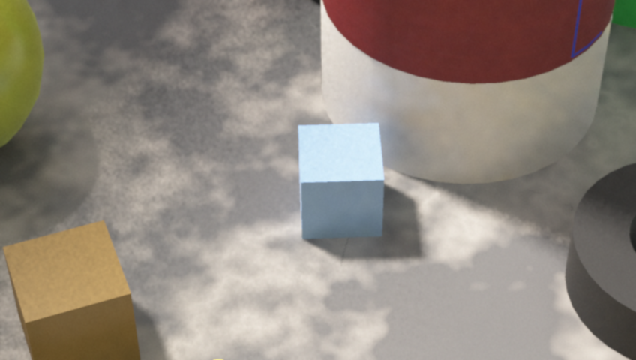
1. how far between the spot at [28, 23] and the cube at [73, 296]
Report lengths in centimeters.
Around 9.4 cm, point to point.
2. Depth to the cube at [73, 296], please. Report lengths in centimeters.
It's about 38.0 cm away.
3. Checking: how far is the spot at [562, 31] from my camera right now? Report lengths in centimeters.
Maybe 41.2 cm.
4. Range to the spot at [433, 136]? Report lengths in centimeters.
It's 43.4 cm away.
